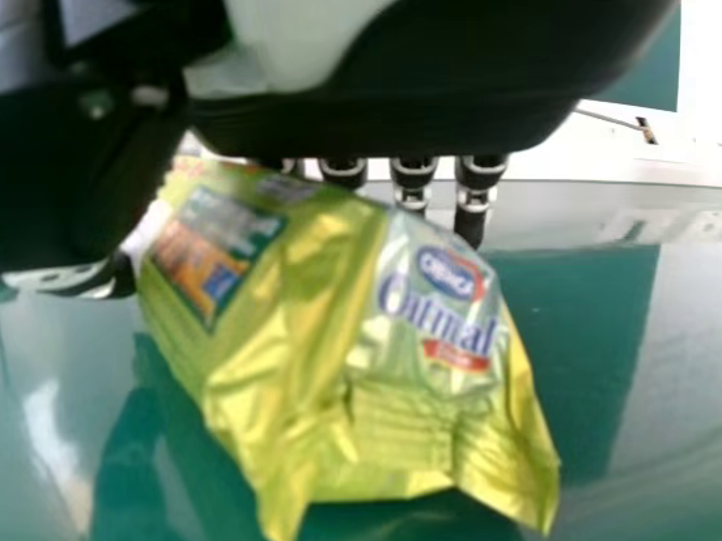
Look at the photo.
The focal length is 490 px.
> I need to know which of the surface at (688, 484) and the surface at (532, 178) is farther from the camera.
The surface at (532, 178) is further away.
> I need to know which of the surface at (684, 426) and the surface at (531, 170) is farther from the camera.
The surface at (531, 170) is further away.
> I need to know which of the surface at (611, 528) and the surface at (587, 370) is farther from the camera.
The surface at (587, 370) is further away.
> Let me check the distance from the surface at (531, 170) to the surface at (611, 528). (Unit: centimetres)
Around 45.3 centimeters, point to point.
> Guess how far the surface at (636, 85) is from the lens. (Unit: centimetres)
Maybe 60.8 centimeters.
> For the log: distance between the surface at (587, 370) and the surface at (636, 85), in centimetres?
approx 58.6 centimeters
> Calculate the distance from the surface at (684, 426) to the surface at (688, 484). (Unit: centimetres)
About 3.5 centimeters apart.
